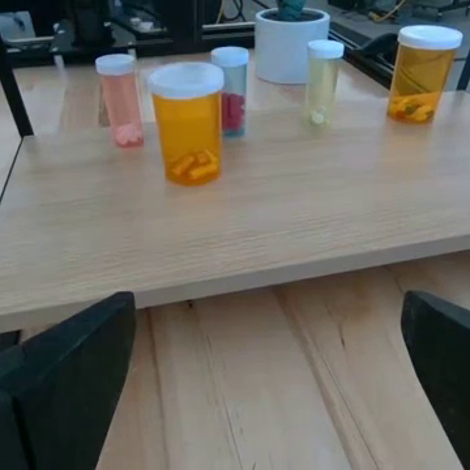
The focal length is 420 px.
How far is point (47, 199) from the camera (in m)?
0.284
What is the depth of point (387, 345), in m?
0.247
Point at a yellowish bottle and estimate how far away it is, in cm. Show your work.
Location: (324, 50)
Edges: (319, 126), (326, 40)
Size in pixels = √((326 − 319)² + (126 − 40)²) = 86 px
Physical size ≈ 7.2 cm
Distance = focal length × physical size / size in pixels = 420 × 7.2 / 86 = 35.2 cm
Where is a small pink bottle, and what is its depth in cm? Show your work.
Location: (115, 65)
Edges: (114, 55), (124, 146)
Size in pixels = √((124 − 114)² + (146 − 55)²) = 92 px
Physical size ≈ 6.8 cm
Distance = focal length × physical size / size in pixels = 420 × 6.8 / 92 = 31.0 cm
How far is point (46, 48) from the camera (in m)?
0.642
